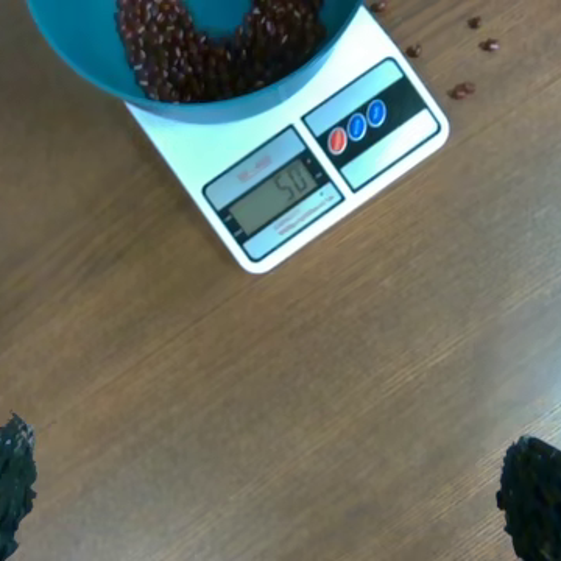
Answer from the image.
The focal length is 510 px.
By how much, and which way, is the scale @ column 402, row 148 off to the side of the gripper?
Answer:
7.6 cm right
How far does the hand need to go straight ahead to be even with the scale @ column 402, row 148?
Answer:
23.9 cm
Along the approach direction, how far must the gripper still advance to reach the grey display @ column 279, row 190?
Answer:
22.6 cm
